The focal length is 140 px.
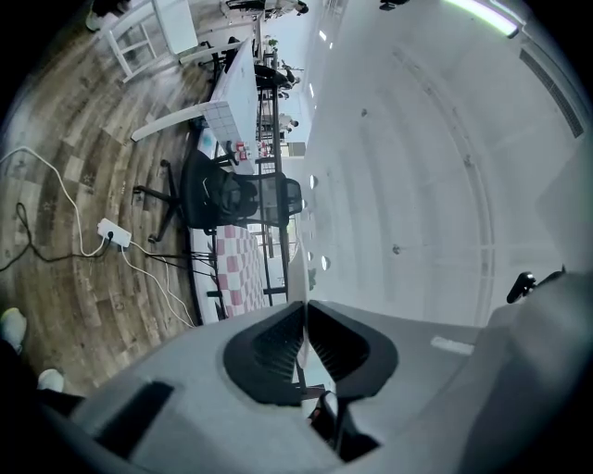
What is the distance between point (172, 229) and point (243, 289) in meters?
1.013

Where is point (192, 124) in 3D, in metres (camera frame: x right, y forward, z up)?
(-1.316, 1.213, 1.395)

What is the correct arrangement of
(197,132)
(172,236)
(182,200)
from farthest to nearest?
(197,132)
(172,236)
(182,200)

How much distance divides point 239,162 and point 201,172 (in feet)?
1.171

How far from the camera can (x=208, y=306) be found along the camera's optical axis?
4.625ft

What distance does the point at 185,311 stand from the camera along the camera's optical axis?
1.092 metres

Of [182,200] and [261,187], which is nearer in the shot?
[182,200]

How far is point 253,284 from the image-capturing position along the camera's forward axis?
3.362 ft

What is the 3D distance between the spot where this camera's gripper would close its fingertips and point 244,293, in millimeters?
816

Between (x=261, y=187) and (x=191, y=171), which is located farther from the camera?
(x=261, y=187)

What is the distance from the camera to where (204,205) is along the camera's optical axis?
0.870 meters

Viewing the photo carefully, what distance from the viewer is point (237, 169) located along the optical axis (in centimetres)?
117.5

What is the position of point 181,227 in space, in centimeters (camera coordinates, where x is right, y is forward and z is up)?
(-122.5, 121.9, 9.3)

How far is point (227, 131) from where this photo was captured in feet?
2.491

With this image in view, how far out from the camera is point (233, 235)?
744 millimetres

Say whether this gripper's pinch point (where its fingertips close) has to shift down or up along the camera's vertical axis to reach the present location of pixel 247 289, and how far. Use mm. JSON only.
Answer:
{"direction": "down", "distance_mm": 302}

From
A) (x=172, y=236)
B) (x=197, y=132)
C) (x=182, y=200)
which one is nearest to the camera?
(x=182, y=200)

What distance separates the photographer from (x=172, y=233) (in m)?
1.090

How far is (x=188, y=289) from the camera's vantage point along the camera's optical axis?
122.4 centimetres

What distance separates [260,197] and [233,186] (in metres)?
0.326

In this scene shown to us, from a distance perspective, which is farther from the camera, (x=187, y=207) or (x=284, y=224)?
(x=284, y=224)

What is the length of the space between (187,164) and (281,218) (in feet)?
2.899

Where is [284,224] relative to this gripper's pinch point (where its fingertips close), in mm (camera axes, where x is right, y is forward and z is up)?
(-134, 1236, 167)

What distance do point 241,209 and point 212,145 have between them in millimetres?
1194

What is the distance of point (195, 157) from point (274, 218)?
0.822 metres

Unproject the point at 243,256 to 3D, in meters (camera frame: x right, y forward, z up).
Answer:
(-0.353, 0.863, -0.134)
